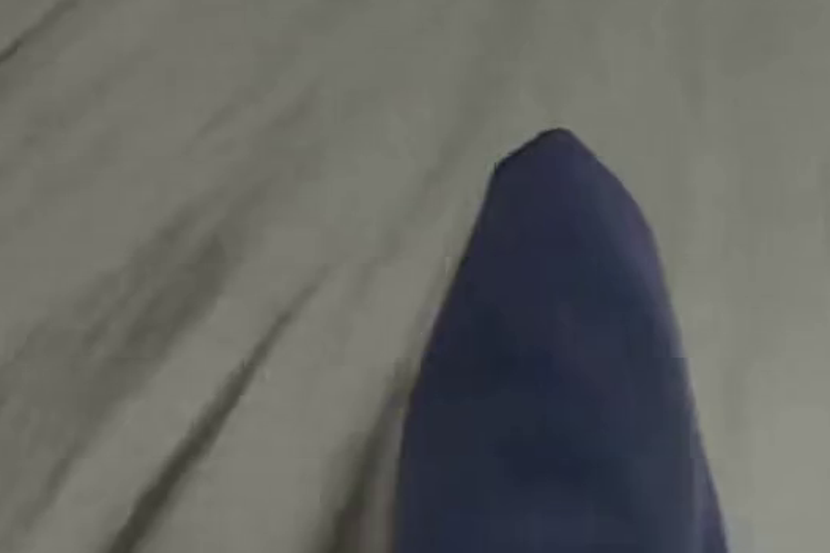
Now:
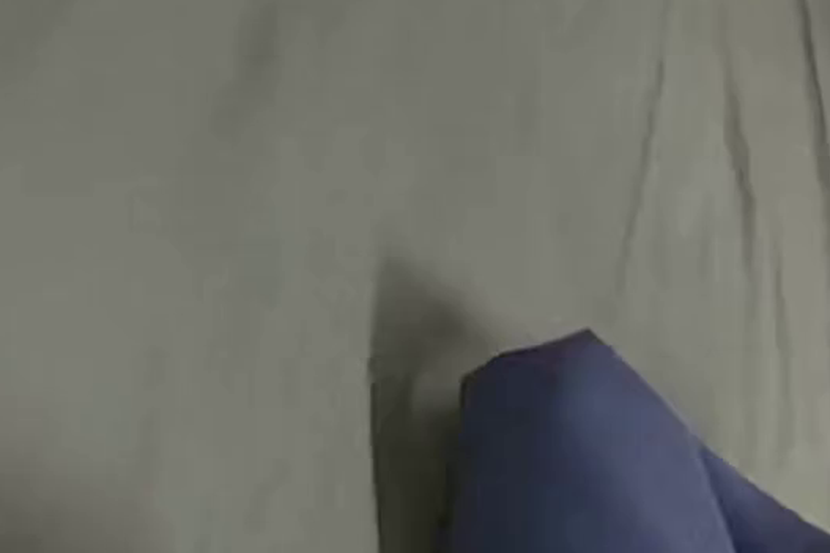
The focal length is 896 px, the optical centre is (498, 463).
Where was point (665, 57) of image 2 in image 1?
out of view
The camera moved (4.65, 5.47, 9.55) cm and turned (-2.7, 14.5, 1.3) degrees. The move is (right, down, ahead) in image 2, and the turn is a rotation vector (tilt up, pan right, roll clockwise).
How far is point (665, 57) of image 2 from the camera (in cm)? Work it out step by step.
Match in image 1: out of view, so can't triangulate
Depth ≈ 36.3 cm
